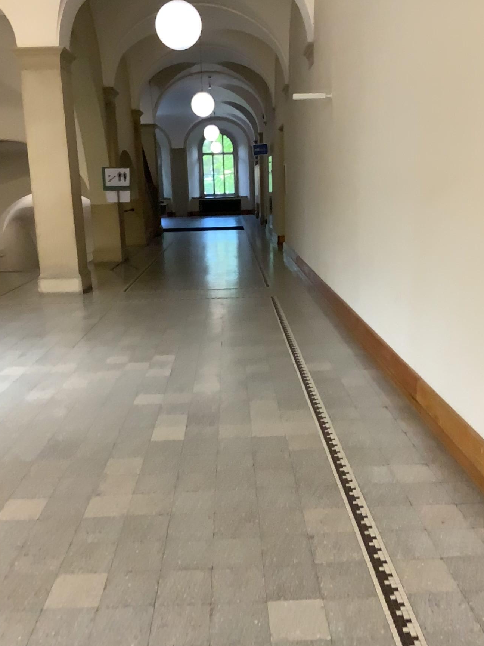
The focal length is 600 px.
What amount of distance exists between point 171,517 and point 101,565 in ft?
1.34

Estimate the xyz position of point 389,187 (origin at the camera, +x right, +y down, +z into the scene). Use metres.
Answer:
(1.08, -0.99, 4.34)

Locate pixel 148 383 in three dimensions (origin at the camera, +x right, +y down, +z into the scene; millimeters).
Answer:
(-699, 450, 4506)

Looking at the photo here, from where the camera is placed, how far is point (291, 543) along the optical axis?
8.22ft

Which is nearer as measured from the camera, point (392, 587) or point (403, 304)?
point (392, 587)

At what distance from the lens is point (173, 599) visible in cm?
220

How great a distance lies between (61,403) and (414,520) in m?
2.53

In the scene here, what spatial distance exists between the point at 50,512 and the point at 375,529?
4.78 feet

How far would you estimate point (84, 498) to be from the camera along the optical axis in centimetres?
290

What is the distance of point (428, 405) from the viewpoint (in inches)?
139

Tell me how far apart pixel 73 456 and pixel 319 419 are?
4.88 ft

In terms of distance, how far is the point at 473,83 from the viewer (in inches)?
110

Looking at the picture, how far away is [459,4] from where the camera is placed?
292cm

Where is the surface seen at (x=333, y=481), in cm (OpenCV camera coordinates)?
(46, 79, 300)

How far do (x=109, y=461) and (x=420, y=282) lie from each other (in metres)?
2.15

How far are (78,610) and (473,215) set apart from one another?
2.41 metres

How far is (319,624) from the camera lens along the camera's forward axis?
2.04 m

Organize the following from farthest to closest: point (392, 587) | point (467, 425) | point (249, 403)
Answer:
point (249, 403)
point (467, 425)
point (392, 587)

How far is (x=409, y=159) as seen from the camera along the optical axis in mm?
3846

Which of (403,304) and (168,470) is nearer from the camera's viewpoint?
(168,470)

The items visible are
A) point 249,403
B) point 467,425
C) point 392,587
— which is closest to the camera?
point 392,587

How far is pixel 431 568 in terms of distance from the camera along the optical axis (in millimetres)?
2302

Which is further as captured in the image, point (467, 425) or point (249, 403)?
point (249, 403)
